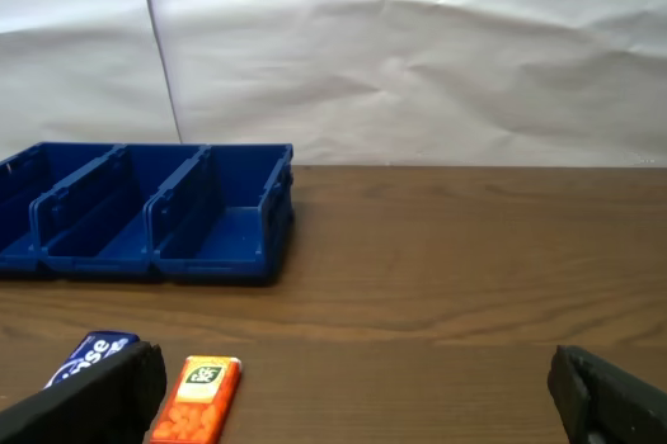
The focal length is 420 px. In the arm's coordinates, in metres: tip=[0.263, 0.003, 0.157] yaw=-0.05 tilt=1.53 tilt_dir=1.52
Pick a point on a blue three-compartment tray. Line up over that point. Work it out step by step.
Blue three-compartment tray: at (175, 209)
Spot straight below the gripper: below the picture
Gap right in the picture ~ -0.177 m
Gap up in the picture ~ 0.259 m
Picture right, in the arm's axes = (cos(yaw), sin(yaw)) = (cos(-0.05), sin(-0.05)) = (0.999, -0.050)
Picture up, in the arm's axes = (-sin(yaw), cos(yaw)) = (0.050, 0.999)
Move = gap right * picture right + gap up * picture up = -0.177 * (0.999, -0.050) + 0.259 * (0.050, 0.999) = (-0.164, 0.268) m
Target = tip + move = (0.263, 0.003) + (-0.164, 0.268) = (0.099, 0.271) m
Distance to move = sqrt((-0.164)**2 + 0.268**2) = 0.314 m
Lined up before moving (within 0.02 m)? 0.314 >= 0.02, so no
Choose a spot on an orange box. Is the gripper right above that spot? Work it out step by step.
Orange box: at (195, 411)
Spot straight below the gripper: below the picture
Gap right in the picture ~ -0.108 m
Gap up in the picture ~ 0.088 m
Picture right, in the arm's axes = (cos(yaw), sin(yaw)) = (cos(-0.05), sin(-0.05)) = (0.999, -0.050)
Picture up, in the arm's axes = (-sin(yaw), cos(yaw)) = (0.050, 0.999)
Move = gap right * picture right + gap up * picture up = -0.108 * (0.999, -0.050) + 0.088 * (0.050, 0.999) = (-0.103, 0.093) m
Target = tip + move = (0.263, 0.003) + (-0.103, 0.093) = (0.160, 0.096) m
Distance to move = sqrt((-0.103)**2 + 0.093**2) = 0.139 m
Lined up (within 0.02 m)? 0.139 >= 0.02, so no
